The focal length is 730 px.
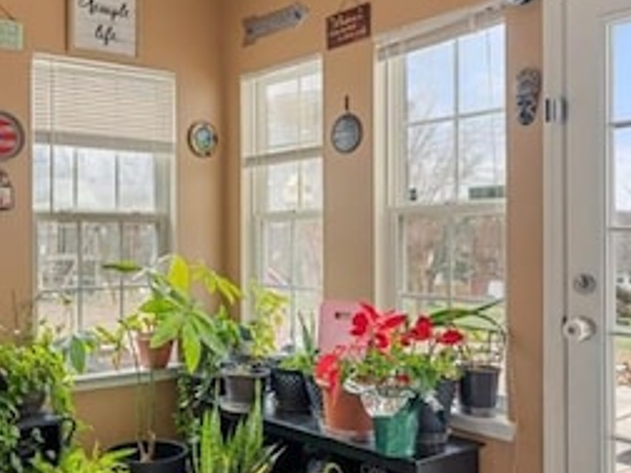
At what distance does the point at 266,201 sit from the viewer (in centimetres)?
374

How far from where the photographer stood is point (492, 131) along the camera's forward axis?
286 centimetres

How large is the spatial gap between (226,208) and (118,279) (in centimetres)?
71

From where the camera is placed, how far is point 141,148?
3510 mm

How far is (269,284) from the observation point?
371 cm

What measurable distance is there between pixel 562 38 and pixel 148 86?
187 centimetres

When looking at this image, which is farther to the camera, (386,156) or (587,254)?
(386,156)

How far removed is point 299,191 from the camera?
3.56 meters

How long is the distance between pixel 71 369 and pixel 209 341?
602 millimetres

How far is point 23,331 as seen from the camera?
3009 mm

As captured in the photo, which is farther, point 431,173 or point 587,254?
point 431,173

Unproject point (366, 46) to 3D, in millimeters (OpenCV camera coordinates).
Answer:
(191, -799, 3164)

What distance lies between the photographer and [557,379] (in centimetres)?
261

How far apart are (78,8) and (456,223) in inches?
75.0

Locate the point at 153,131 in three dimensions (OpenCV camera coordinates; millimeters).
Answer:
(-817, -526, 3558)

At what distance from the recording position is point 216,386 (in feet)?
10.7

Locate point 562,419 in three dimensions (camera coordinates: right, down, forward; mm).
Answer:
(781, 602, 2604)

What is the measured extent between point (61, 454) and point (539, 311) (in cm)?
184

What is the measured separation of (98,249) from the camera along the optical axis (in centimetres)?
337

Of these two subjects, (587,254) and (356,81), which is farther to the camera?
(356,81)

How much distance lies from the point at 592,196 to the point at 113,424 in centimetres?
222
